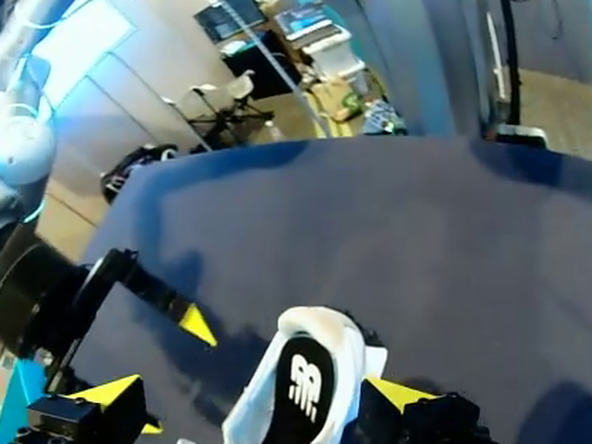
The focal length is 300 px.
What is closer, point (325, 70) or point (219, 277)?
point (219, 277)

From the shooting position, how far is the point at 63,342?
160mm

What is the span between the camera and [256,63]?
7.535 feet

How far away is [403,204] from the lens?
1.232 ft

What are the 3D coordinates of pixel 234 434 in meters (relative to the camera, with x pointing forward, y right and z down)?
(0.198, -0.046, 0.174)

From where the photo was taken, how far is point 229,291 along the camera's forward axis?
41.7cm

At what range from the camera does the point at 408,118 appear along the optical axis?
76.8 cm

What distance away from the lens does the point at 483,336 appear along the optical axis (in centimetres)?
24.1

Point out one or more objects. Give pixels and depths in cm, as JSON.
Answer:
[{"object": "shoe", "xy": [291, 412], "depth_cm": 22.7}]

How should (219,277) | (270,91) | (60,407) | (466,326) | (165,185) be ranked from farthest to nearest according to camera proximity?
(270,91)
(165,185)
(219,277)
(466,326)
(60,407)

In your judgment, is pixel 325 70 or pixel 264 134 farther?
pixel 264 134

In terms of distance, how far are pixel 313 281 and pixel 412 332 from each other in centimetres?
14.0

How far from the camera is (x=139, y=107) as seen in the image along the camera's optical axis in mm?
1883

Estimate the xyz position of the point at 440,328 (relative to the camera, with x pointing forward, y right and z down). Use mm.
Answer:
(267, 151, 101)

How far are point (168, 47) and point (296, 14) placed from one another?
101.0cm

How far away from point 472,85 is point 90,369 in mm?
1081

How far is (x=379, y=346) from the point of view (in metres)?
0.283

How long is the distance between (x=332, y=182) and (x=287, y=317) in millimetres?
277
